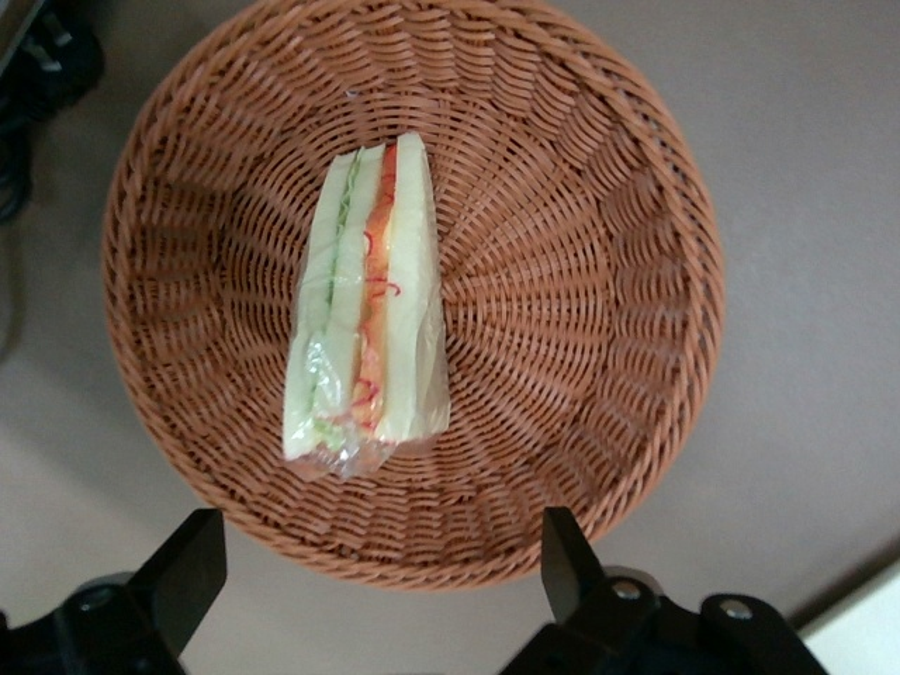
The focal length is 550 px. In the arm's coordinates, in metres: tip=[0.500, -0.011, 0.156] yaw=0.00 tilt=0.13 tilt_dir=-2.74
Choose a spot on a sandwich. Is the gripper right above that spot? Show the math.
Sandwich: pixel (367, 325)
Where the gripper would land: (451, 411)
Offset right in the image: about -0.025 m
Offset up in the image: about 0.050 m
Image right, in the arm's axes = (cos(yaw), sin(yaw)) = (cos(0.00), sin(0.00)) = (1.000, 0.000)
Image up, in the arm's axes = (-sin(yaw), cos(yaw)) = (0.000, 1.000)
Move = offset right * image right + offset up * image up = -0.025 * (1.000, 0.000) + 0.050 * (0.000, 1.000) = (-0.025, 0.050) m
New position = tip + move = (0.500, -0.011) + (-0.025, 0.050) = (0.475, 0.039) m
Length of the move = sqrt((-0.025)^2 + 0.050^2) = 0.056 m
Lined up (within 0.02 m)? 0.056 >= 0.02, so no
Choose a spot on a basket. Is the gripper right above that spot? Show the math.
Basket: pixel (619, 281)
Where the gripper would land: (451, 411)
Offset right in the image: about 0.082 m
Offset up in the image: about 0.057 m
Image right, in the arm's axes = (cos(yaw), sin(yaw)) = (cos(0.00), sin(0.00)) = (1.000, 0.000)
Image up, in the arm's axes = (-sin(yaw), cos(yaw)) = (0.000, 1.000)
Move = offset right * image right + offset up * image up = 0.082 * (1.000, 0.000) + 0.057 * (0.000, 1.000) = (0.082, 0.057) m
New position = tip + move = (0.500, -0.011) + (0.082, 0.057) = (0.582, 0.046) m
Length of the move = sqrt(0.082^2 + 0.057^2) = 0.100 m
Lined up (within 0.02 m)? 0.100 >= 0.02, so no
